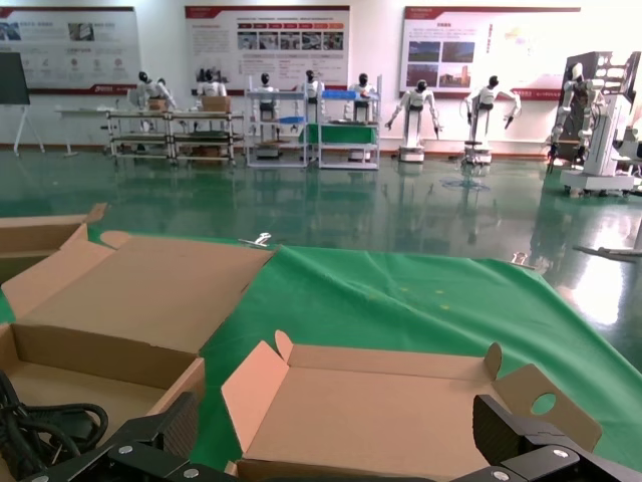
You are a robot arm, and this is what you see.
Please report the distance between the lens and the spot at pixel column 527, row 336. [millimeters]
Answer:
547 millimeters.
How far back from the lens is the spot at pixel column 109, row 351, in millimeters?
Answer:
427 millimeters.
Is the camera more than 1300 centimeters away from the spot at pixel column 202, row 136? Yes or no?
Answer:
No.
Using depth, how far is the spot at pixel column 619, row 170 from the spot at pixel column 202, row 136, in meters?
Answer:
5.073 meters.
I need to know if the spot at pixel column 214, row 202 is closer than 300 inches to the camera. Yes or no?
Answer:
Yes.
